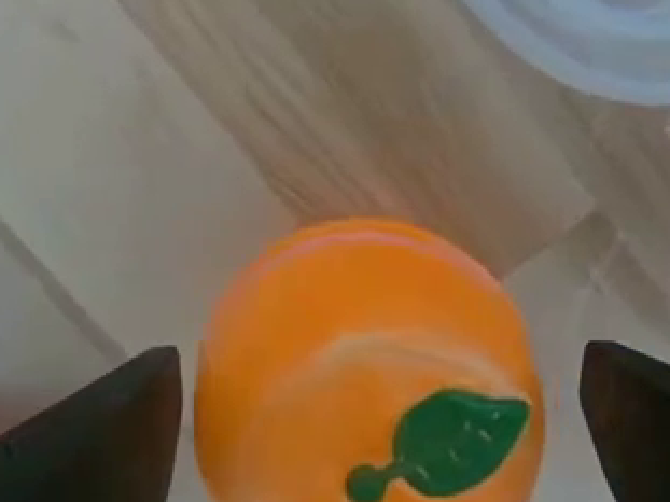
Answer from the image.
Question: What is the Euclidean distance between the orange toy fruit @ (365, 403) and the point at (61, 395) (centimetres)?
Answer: 8 cm

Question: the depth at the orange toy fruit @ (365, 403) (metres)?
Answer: 0.09 m

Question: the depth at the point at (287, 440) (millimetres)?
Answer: 88 mm

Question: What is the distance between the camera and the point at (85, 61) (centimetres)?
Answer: 12 cm

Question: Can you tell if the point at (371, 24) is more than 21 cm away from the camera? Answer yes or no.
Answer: No

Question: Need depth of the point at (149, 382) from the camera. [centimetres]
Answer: 9 cm

